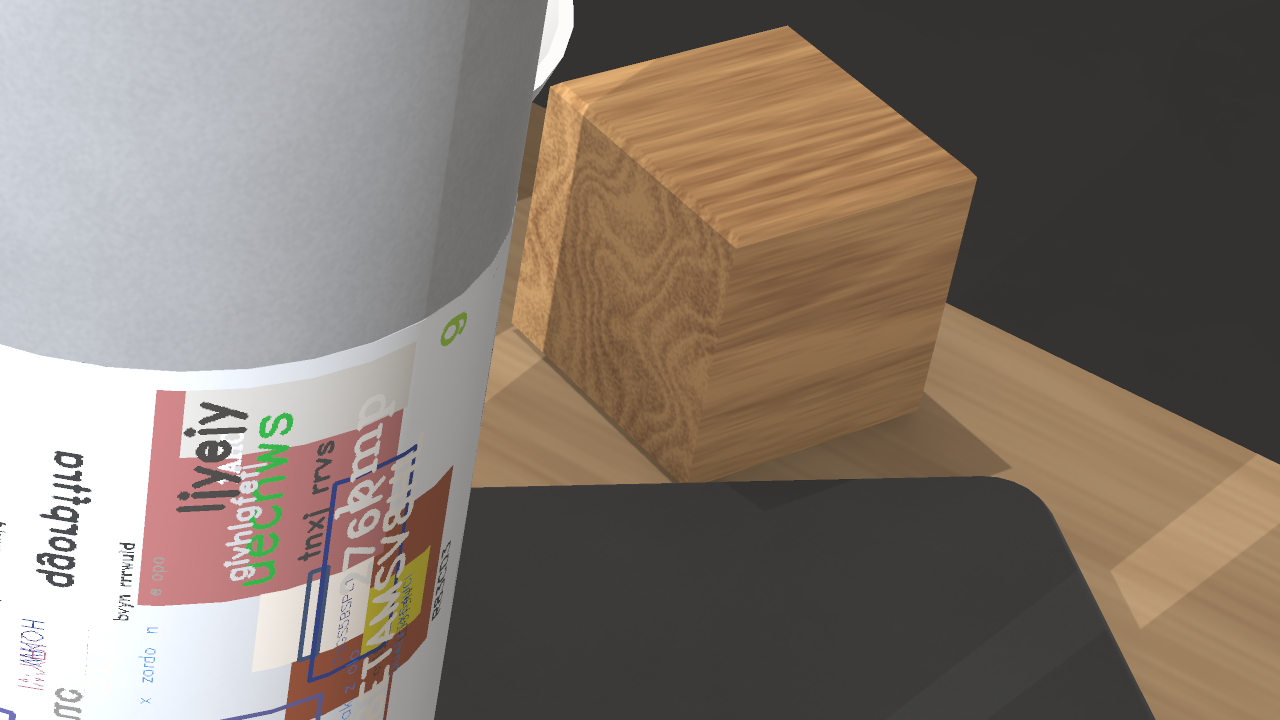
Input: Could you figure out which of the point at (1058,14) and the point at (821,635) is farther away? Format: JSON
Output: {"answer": "point at (1058,14)"}
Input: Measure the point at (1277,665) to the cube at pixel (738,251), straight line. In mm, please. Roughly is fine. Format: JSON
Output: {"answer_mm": 123}
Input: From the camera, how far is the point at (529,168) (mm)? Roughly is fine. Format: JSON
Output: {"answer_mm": 706}
